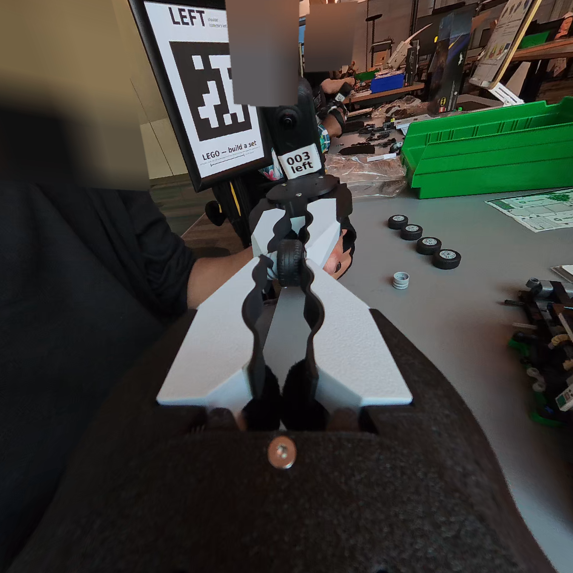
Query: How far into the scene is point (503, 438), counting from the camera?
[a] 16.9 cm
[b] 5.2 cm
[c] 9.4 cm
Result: [a]
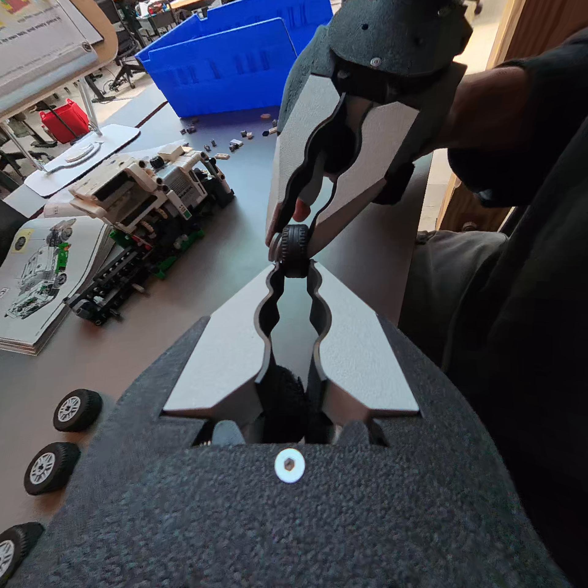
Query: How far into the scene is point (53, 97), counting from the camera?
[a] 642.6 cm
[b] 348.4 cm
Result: [b]
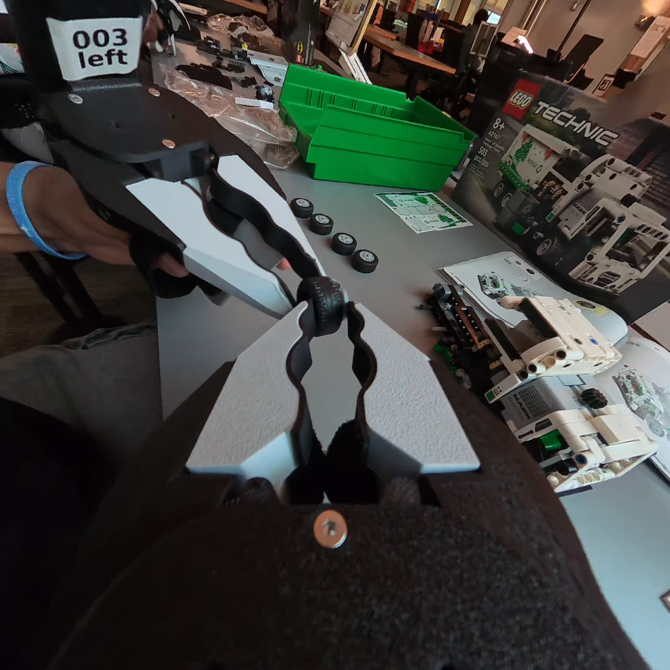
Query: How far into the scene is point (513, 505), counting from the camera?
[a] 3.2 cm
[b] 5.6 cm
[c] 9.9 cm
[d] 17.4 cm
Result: [b]
